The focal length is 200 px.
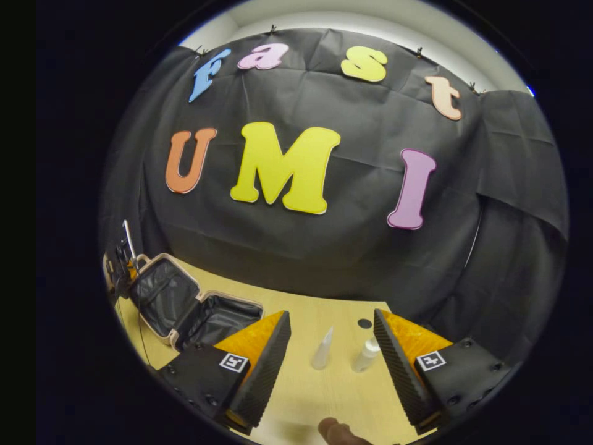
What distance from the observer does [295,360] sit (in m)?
0.43

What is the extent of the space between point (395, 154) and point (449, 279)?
71.9 centimetres

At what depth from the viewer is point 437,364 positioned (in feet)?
0.15

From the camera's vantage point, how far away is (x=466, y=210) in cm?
68.2

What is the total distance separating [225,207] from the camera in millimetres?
734

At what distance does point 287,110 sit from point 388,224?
60.2 cm

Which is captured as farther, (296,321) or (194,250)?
(194,250)

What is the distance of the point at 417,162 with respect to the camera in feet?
2.01

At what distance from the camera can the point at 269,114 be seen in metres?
0.67

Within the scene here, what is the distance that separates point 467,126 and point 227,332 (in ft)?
4.16

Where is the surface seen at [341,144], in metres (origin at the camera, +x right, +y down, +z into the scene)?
(0.143, -0.306, 0.642)

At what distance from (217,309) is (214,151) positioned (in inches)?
25.25

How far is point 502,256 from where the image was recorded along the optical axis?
544 mm

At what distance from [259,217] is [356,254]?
0.38m

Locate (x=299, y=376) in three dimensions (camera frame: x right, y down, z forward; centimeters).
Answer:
(-1.2, 43.6, 37.4)

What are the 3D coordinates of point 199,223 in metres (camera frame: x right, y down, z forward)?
(-0.400, -0.005, 0.773)

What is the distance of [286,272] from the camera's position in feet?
2.51

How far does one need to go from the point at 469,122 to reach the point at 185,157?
49.05 inches

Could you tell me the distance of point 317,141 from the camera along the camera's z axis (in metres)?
0.65
